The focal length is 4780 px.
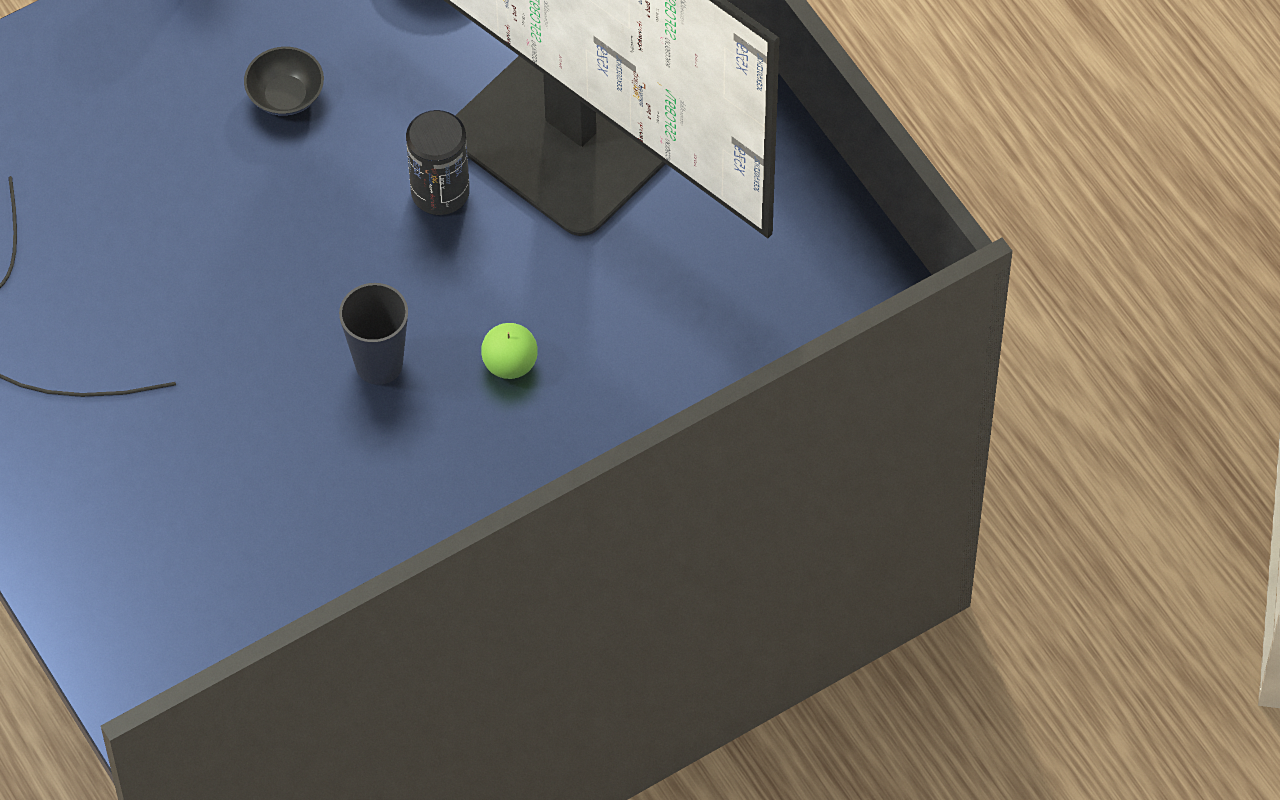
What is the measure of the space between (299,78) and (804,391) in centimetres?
75.1

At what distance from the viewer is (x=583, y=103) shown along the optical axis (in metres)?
5.311

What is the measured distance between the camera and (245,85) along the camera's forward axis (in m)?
5.403

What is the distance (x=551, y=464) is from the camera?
5193 millimetres

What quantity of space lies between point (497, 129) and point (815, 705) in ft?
2.796

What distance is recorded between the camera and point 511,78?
213.76 inches

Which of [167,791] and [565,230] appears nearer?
[167,791]

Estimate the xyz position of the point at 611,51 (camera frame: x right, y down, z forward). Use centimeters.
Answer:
(-3.1, -37.4, 513.4)

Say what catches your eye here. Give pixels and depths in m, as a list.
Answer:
- bowl (283, 80): 5.437 m
- monitor (626, 104): 5.199 m

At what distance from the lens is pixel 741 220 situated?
5.346 metres

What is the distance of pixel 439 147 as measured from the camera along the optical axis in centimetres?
525.1

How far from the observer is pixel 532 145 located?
5385 mm

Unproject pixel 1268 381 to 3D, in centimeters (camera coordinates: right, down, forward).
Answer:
(78.6, -2.3, 598.1)

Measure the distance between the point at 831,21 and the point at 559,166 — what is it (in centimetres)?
97.4

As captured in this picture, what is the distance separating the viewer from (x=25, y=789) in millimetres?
5713

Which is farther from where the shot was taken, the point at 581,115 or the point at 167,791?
the point at 581,115

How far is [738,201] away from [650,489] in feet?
1.116
